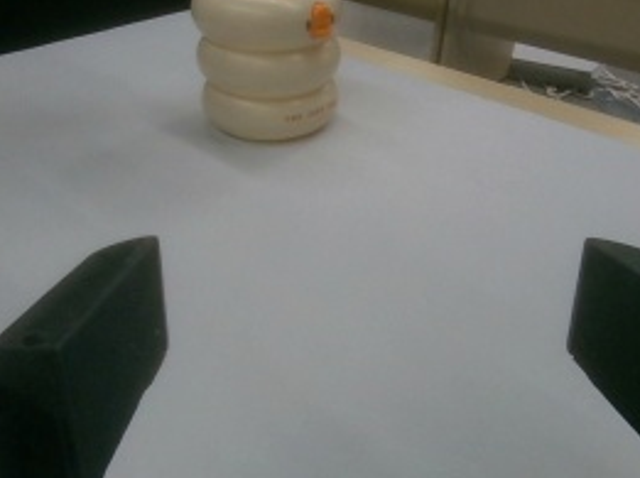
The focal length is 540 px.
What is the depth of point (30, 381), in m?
0.065
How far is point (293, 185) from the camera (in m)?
0.343
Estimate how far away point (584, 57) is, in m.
1.555
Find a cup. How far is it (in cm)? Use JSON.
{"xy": [270, 50], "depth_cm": 34.4}
